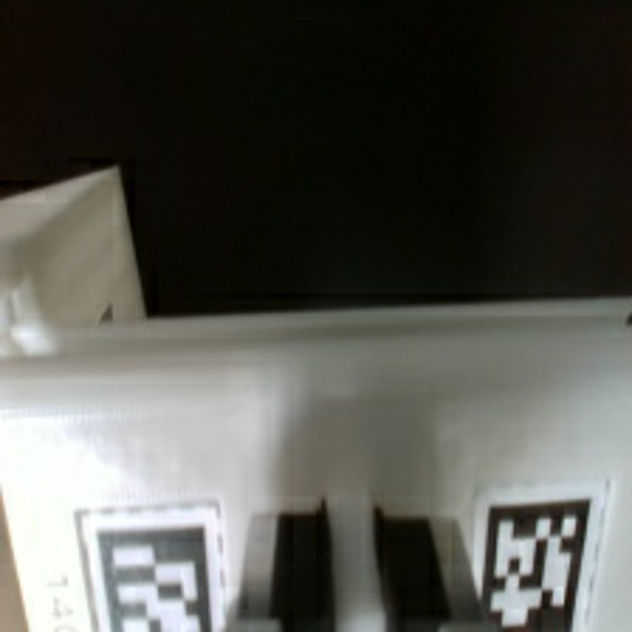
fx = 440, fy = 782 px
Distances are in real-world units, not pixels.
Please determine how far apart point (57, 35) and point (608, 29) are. 6 inches
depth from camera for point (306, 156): 5 inches
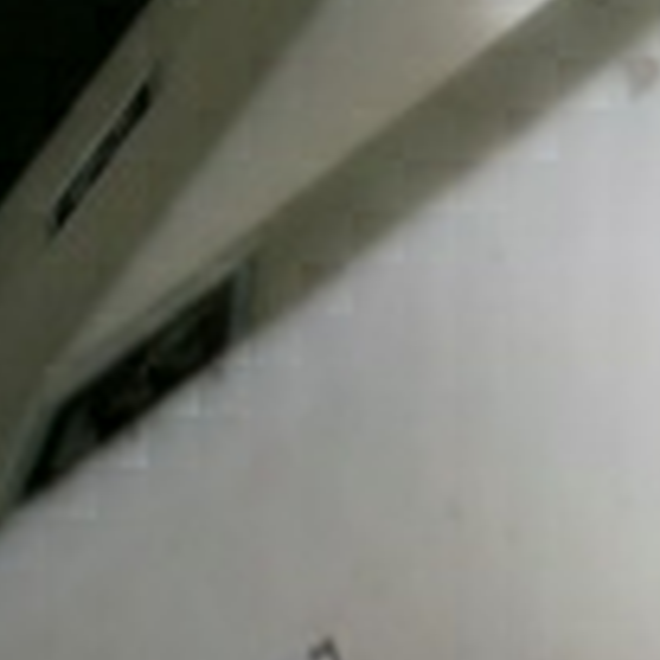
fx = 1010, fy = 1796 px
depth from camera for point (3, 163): 10 inches
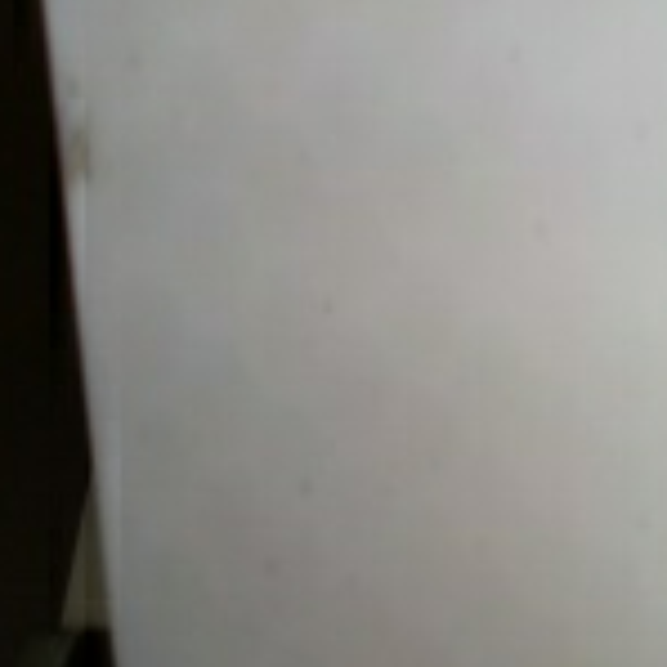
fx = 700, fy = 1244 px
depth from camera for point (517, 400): 2 inches
